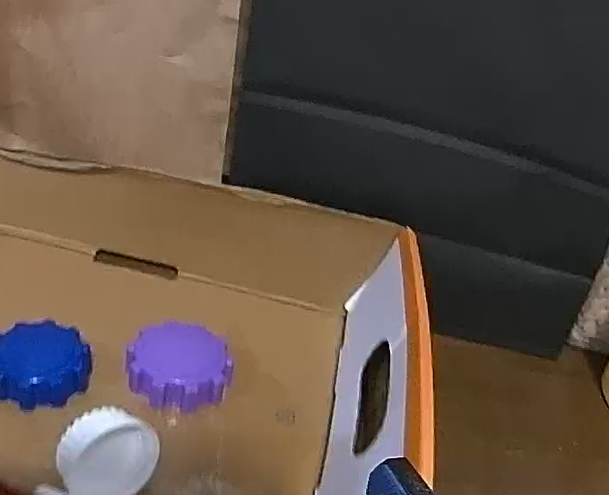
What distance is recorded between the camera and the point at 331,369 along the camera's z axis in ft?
0.980

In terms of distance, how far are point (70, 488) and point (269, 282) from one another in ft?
0.624

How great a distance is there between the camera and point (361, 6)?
280 mm

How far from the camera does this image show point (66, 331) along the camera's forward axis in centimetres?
25.2

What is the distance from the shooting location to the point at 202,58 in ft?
1.092

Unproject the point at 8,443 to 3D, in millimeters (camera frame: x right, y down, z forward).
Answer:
(-127, 86, 204)

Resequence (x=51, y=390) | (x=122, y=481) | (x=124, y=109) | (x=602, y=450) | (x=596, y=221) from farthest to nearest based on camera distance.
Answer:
1. (x=124, y=109)
2. (x=596, y=221)
3. (x=602, y=450)
4. (x=51, y=390)
5. (x=122, y=481)

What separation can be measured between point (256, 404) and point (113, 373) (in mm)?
74

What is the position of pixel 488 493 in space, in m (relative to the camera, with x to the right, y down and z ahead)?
(0.097, 0.116, 0.245)

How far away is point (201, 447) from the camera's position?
0.232m

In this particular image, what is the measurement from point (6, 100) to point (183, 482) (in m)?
0.312

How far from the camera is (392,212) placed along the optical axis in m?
0.328

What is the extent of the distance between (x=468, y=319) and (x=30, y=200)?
30.2 centimetres

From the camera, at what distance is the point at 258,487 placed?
0.219 meters

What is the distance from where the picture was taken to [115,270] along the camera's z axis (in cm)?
33.7

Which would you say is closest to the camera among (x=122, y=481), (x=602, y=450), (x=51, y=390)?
(x=122, y=481)

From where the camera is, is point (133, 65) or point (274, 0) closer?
point (274, 0)

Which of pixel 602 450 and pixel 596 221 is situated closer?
pixel 602 450

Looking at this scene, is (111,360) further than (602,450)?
No

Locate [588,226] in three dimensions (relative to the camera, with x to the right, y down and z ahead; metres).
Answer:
(0.185, -0.018, 0.321)

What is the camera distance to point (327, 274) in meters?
0.334

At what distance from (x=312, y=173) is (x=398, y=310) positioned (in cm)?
10.2

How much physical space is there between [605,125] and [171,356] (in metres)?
0.283
